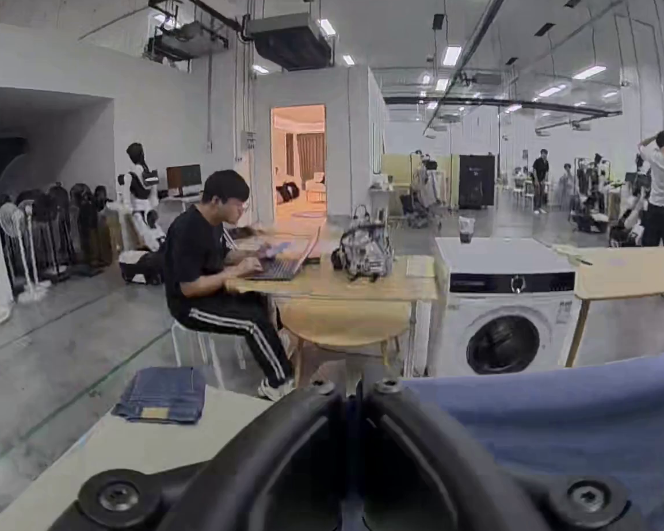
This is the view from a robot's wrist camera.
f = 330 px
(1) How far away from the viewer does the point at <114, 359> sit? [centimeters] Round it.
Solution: roughly 218 centimeters
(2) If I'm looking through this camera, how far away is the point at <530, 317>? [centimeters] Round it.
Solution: roughly 121 centimeters
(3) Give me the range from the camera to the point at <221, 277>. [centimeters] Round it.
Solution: roughly 152 centimeters
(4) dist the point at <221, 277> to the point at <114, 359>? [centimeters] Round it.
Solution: roughly 154 centimeters
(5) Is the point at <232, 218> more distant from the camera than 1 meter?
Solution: yes
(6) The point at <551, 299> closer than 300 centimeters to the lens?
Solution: yes
